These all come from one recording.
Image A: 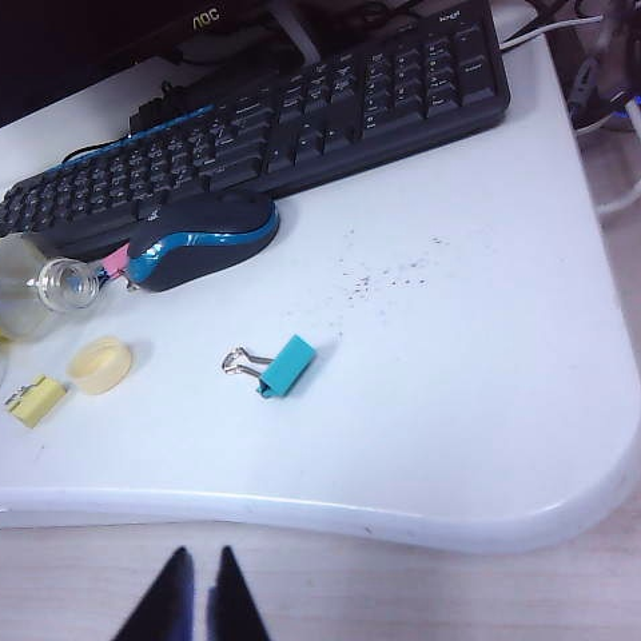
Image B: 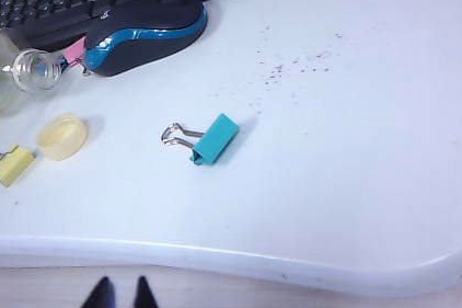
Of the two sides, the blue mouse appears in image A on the left.
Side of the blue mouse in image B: left.
